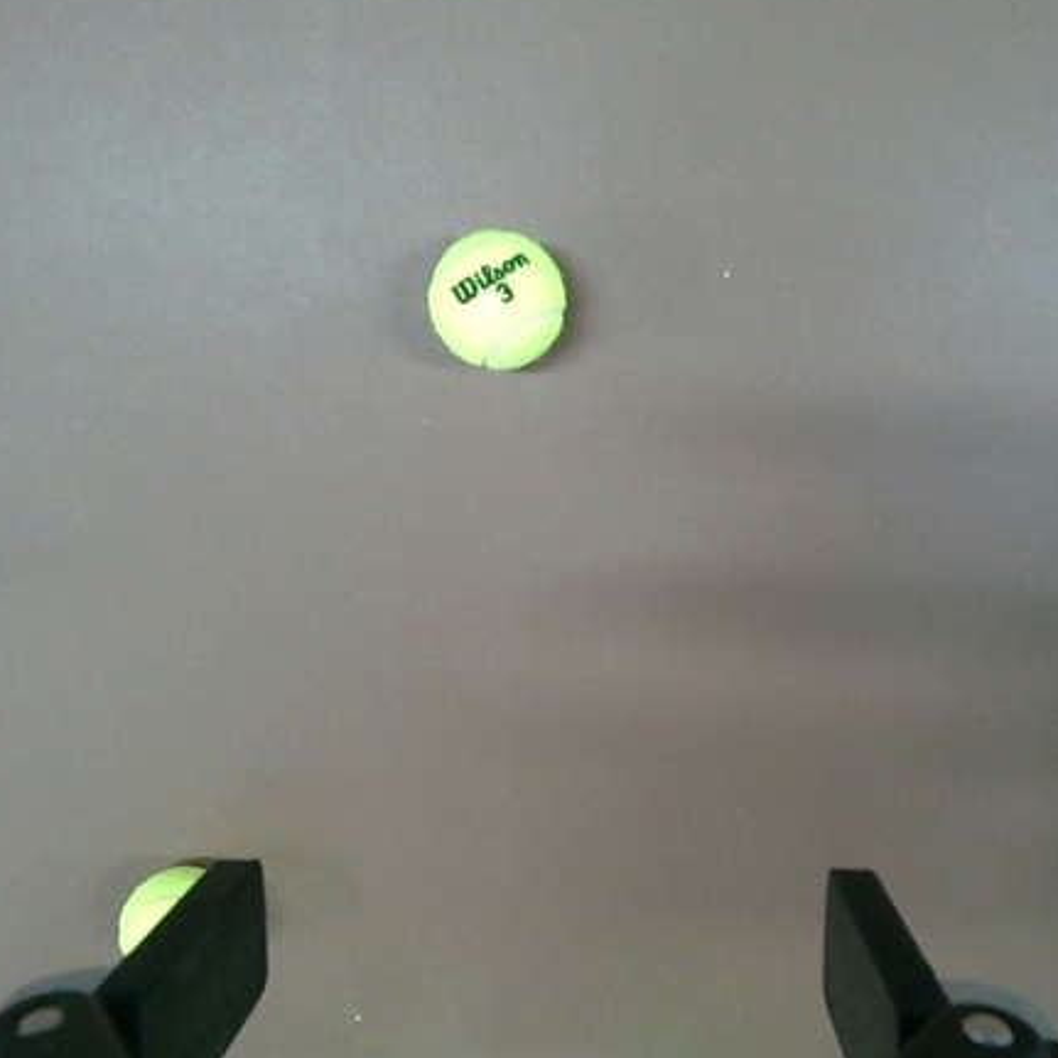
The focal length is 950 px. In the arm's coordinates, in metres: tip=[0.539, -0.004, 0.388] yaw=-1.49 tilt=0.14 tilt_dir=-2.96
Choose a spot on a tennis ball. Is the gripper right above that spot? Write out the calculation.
Tennis ball: at (497, 293)
Spot straight below the gripper: (578, 518)
Error right in the image ≈ -0.035 m
Error up in the image ≈ 0.122 m
Image right, in the arm's axes = (cos(yaw), sin(yaw)) = (cos(-1.49), sin(-1.49)) = (0.081, -0.997)
Image up, in the arm's axes = (-sin(yaw), cos(yaw)) = (0.997, 0.081)
Move = error right × image right + error up × image up = -0.035 × (0.081, -0.997) + 0.122 × (0.997, 0.081) = (0.119, 0.045) m
Goal = tip + move = (0.539, -0.004) + (0.119, 0.045) = (0.658, 0.041) m
Length of the move = √(0.119² + 0.045²) = 0.127 m
Lined up (within 0.02 m)? 0.127 ≥ 0.02, so no
